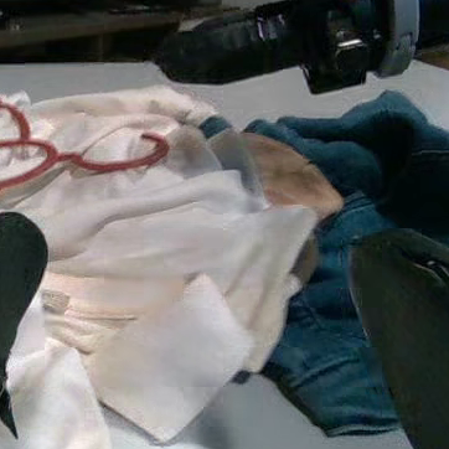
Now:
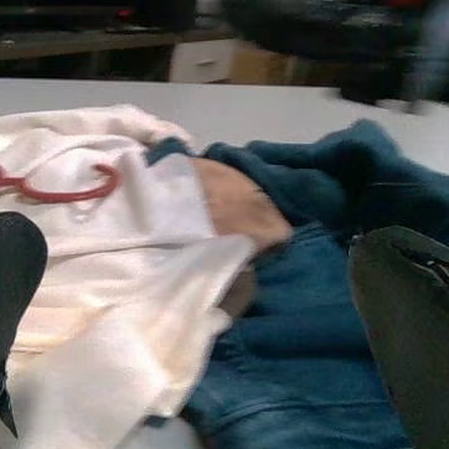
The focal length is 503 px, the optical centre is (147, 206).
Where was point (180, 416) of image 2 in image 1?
[262, 371]
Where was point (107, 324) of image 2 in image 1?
[192, 291]
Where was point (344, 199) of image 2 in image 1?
[382, 169]
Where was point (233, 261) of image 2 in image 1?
[298, 230]
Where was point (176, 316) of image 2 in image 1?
[254, 283]
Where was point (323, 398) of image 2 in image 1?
hidden
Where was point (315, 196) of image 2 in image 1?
[355, 167]
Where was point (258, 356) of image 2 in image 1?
[327, 316]
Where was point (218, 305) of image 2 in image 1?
[290, 271]
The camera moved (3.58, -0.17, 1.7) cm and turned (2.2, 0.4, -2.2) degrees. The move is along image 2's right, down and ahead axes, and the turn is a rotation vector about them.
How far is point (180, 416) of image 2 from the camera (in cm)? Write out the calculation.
Same point in image 1: (262, 371)
Lens distortion: small
Without the rotation = (262, 371) rotated by (-2.2, -0.4, 2.2) degrees = (253, 397)
Disparity in x = 253 - 180 = 73 px
Pixels from centre = 253 - 147 = 106 px
Depth = (focal length * move right - pixels from centre * move ahead) / disparity = (503 * 3.58 - 106 * 1.7) / 73 = (1800.74 - 180.2) / 73 = 1620.54 / 73 = 22.2 cm
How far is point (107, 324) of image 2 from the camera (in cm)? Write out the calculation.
Same point in image 1: (192, 291)
Lens distortion: small
Without the rotation = (192, 291) rotated by (-2.2, -0.4, 2.2) degrees = (185, 313)
Disparity in x = 185 - 107 = 78 px
Pixels from centre = 185 - 147 = 38 px
Depth = (focal length * move right - pixels from centre * move ahead) / disparity = (503 * 3.58 - 38 * 1.7) / 78 = (1800.74 - 64.6) / 78 = 1736.14 / 78 = 22.3 cm
